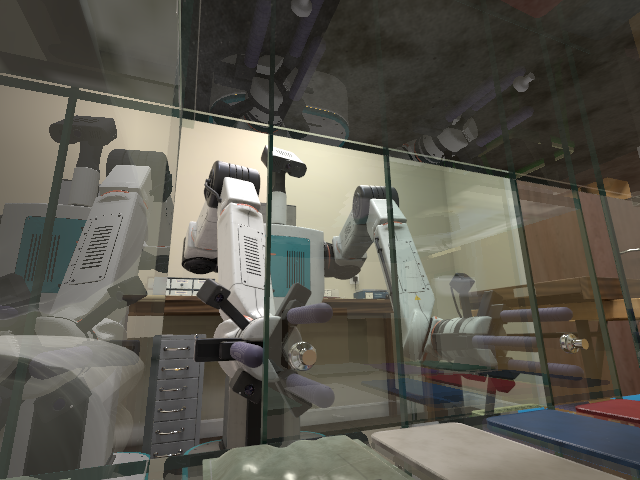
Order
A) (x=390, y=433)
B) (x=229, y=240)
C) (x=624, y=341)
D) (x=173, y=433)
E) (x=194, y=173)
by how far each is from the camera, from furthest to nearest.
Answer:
(x=194, y=173), (x=624, y=341), (x=173, y=433), (x=229, y=240), (x=390, y=433)

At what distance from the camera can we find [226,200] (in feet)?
2.130

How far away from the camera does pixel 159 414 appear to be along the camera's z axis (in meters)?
1.686

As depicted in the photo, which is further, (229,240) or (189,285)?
(189,285)

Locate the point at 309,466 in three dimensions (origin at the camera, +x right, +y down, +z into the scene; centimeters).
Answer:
(-0.4, 9.4, 14.3)

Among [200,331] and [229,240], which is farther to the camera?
[200,331]

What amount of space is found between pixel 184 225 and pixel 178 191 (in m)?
0.252

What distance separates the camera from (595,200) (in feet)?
6.874

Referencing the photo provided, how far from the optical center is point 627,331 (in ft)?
6.215

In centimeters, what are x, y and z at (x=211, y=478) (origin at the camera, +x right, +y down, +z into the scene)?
(-4.7, 10.4, 15.0)

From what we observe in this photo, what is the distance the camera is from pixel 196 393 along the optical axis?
1.765 metres

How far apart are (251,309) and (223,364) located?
0.281ft

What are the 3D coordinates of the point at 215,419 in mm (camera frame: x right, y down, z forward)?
(-658, 1131, 2173)

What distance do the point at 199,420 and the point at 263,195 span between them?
156.4 centimetres

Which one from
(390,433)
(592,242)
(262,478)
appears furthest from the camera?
(592,242)

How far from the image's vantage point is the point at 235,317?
15.14 inches

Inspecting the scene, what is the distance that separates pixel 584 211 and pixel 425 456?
2544mm

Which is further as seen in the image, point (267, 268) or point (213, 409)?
point (213, 409)

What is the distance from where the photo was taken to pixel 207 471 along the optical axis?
0.157 m

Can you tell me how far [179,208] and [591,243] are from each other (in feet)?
8.736

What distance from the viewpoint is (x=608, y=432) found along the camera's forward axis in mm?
222

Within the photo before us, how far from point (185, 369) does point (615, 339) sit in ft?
7.728

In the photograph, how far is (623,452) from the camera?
0.187 m
